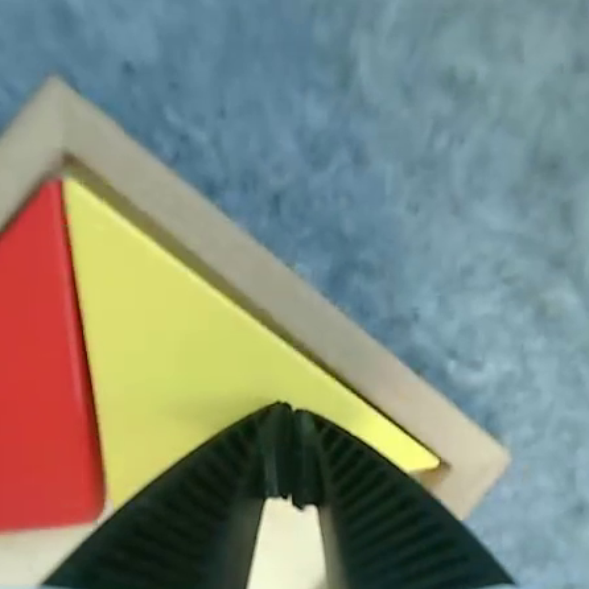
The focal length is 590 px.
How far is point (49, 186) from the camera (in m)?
0.112
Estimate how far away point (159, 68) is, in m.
0.119
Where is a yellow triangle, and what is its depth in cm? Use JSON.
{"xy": [184, 362], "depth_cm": 11.8}
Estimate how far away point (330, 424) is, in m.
0.112
